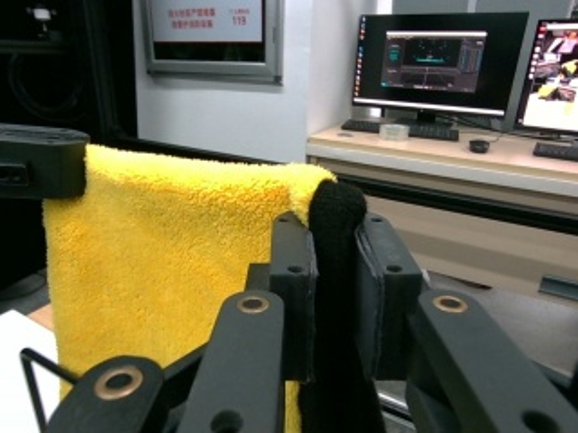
* **range to pixel 188,215:** 0.13 metres
* **pixel 363,116 minus pixel 241,208 depth:** 1.66 metres
* **pixel 419,69 distance from lens:** 1.55 metres
* **pixel 257,367 camera distance:** 0.05 metres
* **pixel 163,83 depth:** 1.64 metres
* **straight-line distance pixel 241,208 to pixel 188,215:** 0.03 metres
* **pixel 400,101 depth estimate:** 1.63 metres
